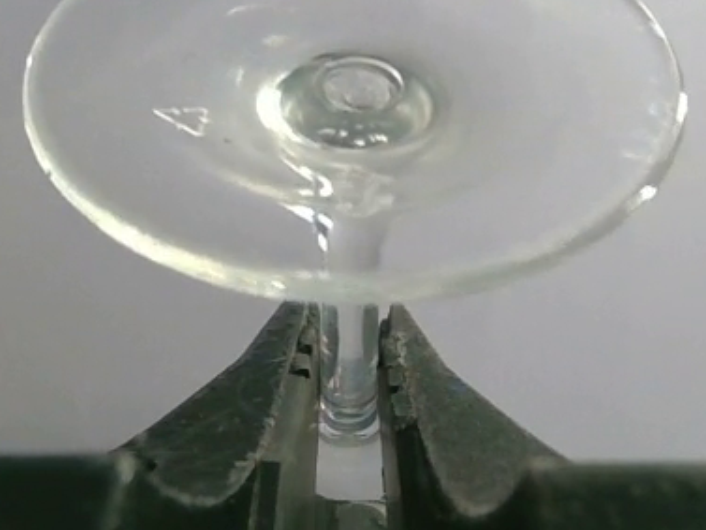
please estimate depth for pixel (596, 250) 646 millimetres
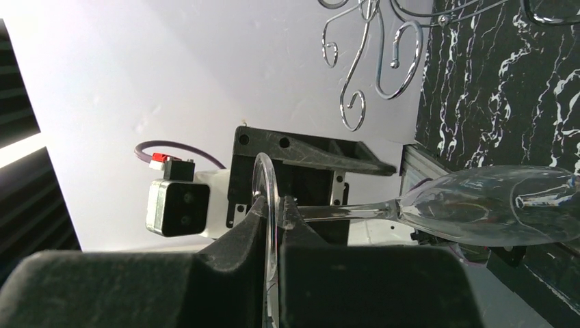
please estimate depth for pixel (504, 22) 492 millimetres
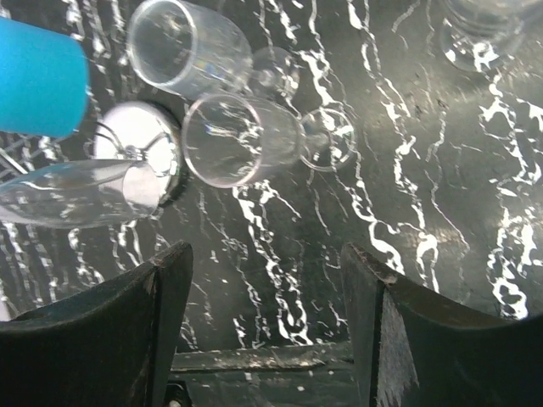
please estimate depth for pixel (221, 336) 500 millimetres
